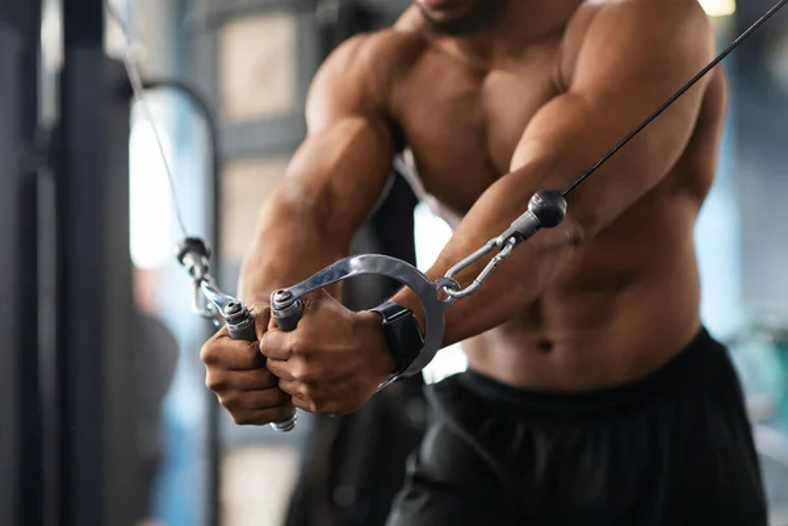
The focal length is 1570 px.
Between the shorts waistband @ 607,397 and the black smartwatch @ 401,335, how far is it?
around 1.6 ft
Looking at this photo, what's the depth of the black smartwatch @ 401,335?
around 4.7 ft
Note to self: check how much farther the point at 96,75 is from the camera than the point at 222,368.
around 2.8 ft
How far is the shorts waistband @ 607,397 from me, looking through this camera?
around 6.0 ft
Give the depth of the point at 602,182 relative to the camera.
around 5.1 ft
Give the depth of the point at 638,12 relative to the camera.
around 5.4 ft
How far does the point at 96,75 sit from the point at 638,12?
around 3.1 ft
